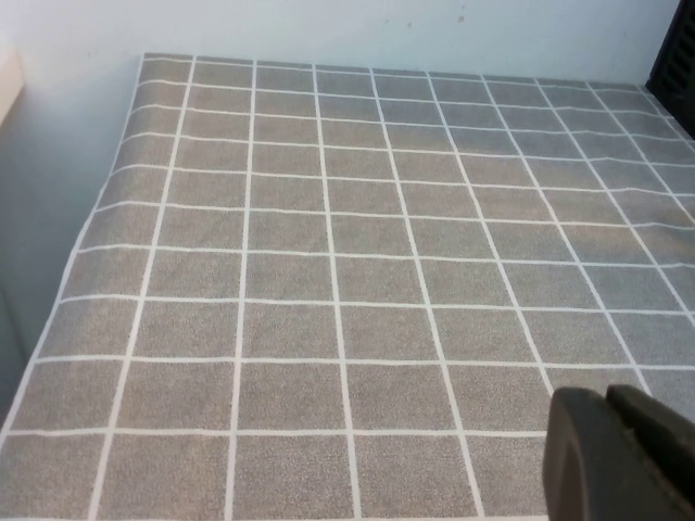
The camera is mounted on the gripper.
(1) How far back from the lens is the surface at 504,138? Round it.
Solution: 52cm.
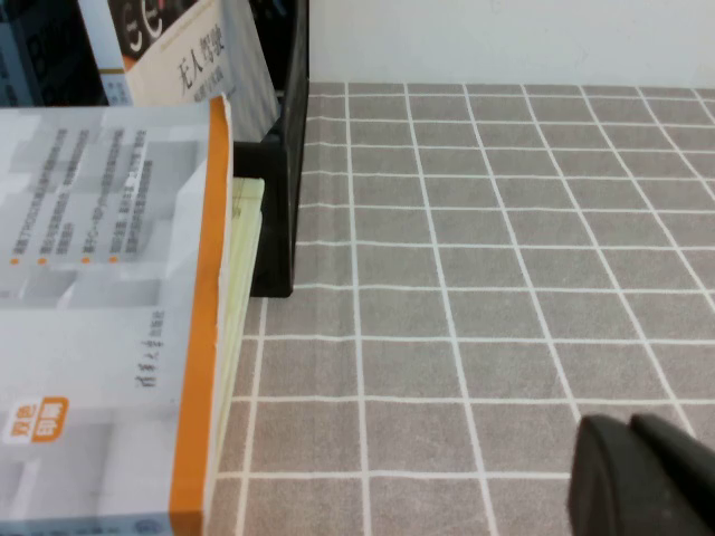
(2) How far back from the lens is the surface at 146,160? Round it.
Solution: 26cm.
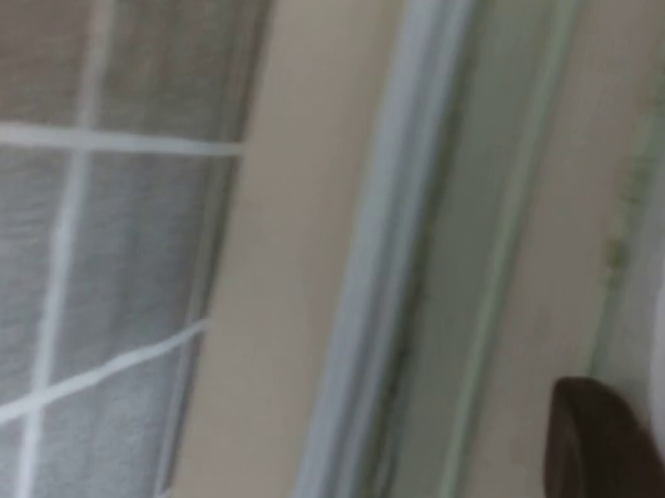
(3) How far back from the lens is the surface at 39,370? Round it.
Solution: 11cm.
